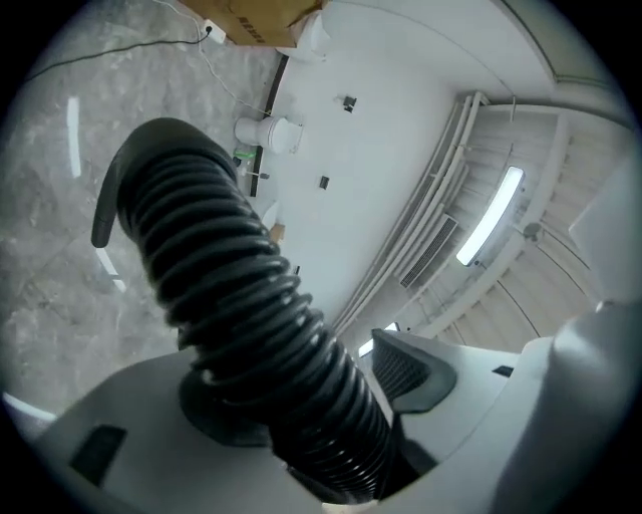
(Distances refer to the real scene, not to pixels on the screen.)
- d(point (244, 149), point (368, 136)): 159 centimeters.
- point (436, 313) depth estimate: 168 centimeters.
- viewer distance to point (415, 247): 206 centimeters.
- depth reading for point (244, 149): 142 centimeters.
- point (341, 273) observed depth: 310 centimeters.
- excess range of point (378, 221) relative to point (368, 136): 76 centimeters.
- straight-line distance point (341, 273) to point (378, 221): 128 centimeters.
